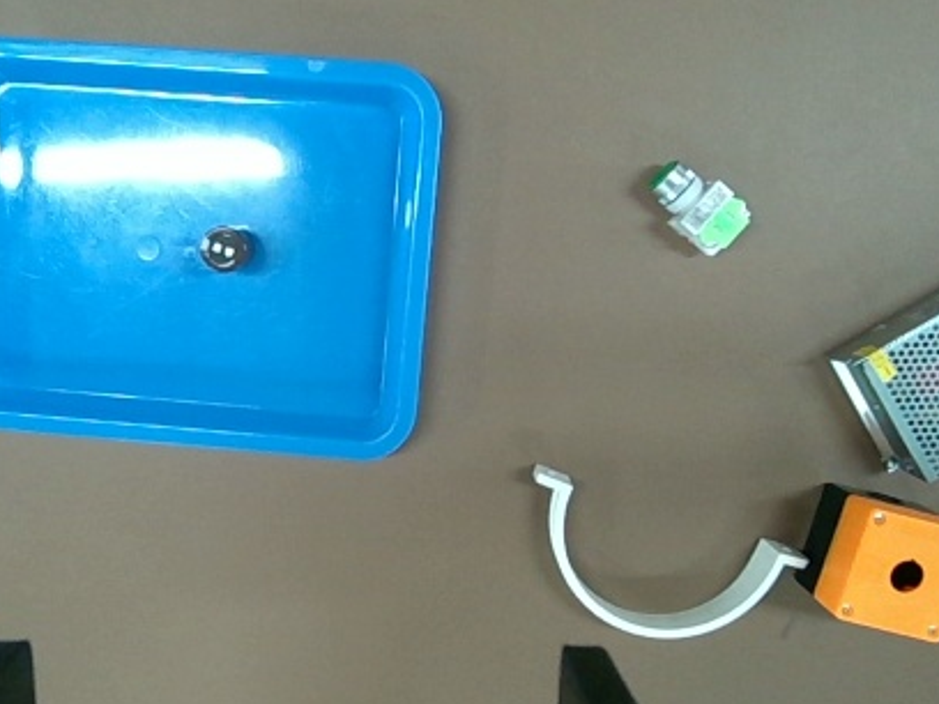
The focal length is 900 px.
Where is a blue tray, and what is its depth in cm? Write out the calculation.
Position in the image: (97, 164)
Opposite edges: (171, 439), (195, 53)
Size in pixels = sqrt((195 - 171)**2 + (439 - 53)**2) = 387 px
Physical size ~ 25.8 cm
Distance = focal length * physical size / size in pixels = 900 * 25.8 / 387 = 60.0 cm
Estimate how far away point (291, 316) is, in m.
0.628
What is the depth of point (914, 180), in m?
0.595
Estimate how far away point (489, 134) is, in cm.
60.4
